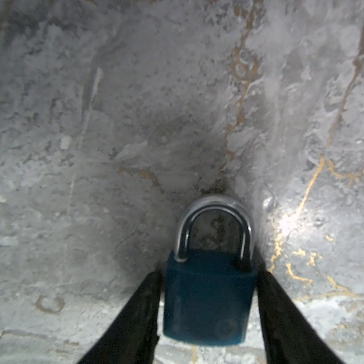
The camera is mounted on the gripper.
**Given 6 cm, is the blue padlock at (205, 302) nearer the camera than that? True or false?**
False

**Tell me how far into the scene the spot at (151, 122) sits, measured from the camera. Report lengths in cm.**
8.0

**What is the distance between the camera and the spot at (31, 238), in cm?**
10.4

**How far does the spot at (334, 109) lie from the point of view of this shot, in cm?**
6.8

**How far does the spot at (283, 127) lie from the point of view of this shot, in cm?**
7.3

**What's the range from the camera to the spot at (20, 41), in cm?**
7.9

